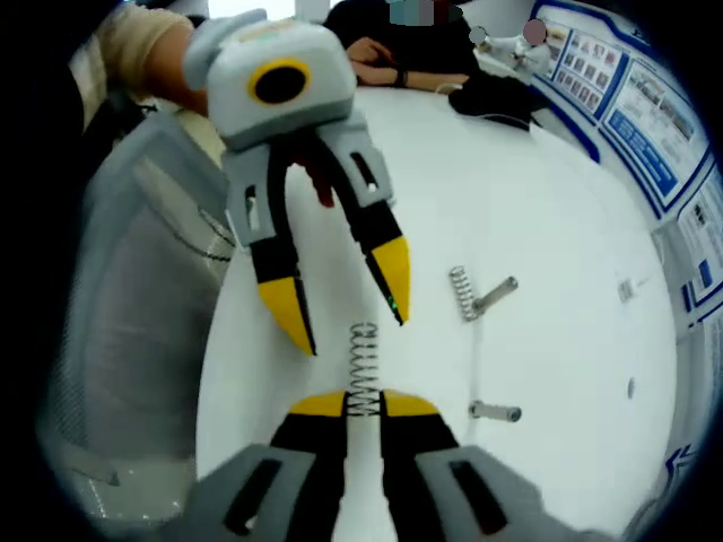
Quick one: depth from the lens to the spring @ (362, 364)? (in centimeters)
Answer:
Estimated at 18.3 centimeters.
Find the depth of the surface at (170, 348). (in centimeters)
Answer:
About 17.2 centimeters.
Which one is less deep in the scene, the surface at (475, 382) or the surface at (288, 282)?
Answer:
The surface at (288, 282) is nearer the lens.
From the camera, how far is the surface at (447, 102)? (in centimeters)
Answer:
Close to 41.3 centimeters.
